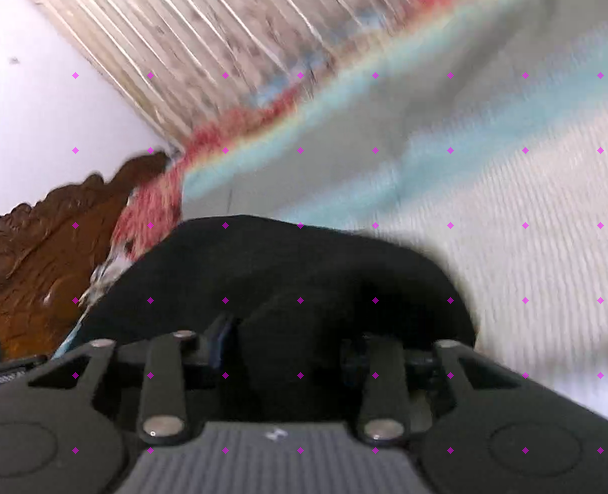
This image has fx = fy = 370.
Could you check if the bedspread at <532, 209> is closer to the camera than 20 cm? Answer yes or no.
no
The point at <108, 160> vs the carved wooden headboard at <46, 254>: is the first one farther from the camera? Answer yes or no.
yes
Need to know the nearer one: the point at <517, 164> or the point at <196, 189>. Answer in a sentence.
The point at <517, 164> sits closer.
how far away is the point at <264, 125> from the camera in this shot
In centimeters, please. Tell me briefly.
Estimated at 117.6 cm.
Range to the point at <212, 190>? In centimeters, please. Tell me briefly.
About 103.7 cm from the camera.
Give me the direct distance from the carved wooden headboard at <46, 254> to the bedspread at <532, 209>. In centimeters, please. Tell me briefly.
Around 138.8 cm, point to point.
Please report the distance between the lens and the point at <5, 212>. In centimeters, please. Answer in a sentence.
Its depth is about 110.0 cm.
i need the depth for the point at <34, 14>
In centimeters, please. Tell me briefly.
Approximately 126.3 cm.
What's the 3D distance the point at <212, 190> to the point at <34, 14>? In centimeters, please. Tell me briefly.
Roughly 148.1 cm in a straight line.
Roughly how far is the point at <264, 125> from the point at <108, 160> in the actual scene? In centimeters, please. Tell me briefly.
roughly 75.0 cm
